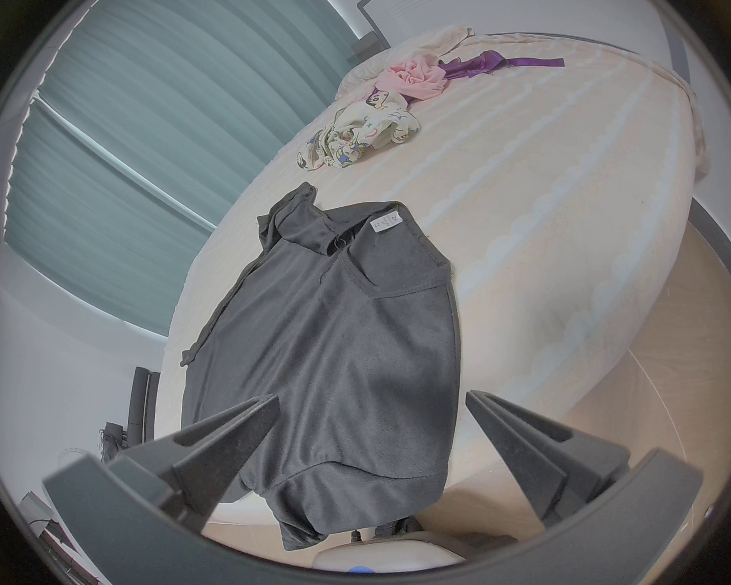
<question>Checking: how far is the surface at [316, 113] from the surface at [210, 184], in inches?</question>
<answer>Just about 36.9 in.</answer>
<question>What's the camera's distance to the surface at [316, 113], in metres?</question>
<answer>I'd say 1.176 m.</answer>
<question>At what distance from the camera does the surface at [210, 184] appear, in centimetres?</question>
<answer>About 119.0 cm.</answer>
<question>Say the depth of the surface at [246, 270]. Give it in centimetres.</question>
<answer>About 37.0 cm.</answer>
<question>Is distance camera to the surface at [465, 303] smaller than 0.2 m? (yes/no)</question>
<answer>yes</answer>
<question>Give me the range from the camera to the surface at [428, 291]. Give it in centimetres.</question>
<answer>15.1 cm or so.</answer>
